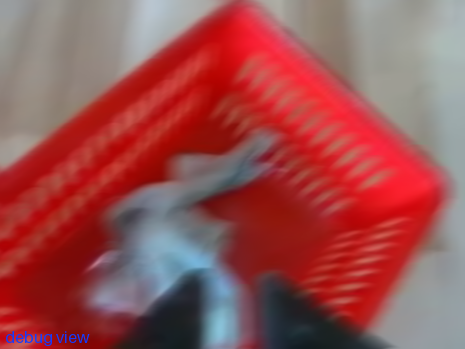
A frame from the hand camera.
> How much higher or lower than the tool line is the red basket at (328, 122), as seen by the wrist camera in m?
0.032 meters up.
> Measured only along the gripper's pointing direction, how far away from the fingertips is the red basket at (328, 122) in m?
~0.088 meters.
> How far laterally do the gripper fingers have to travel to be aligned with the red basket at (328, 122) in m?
0.045 meters right.
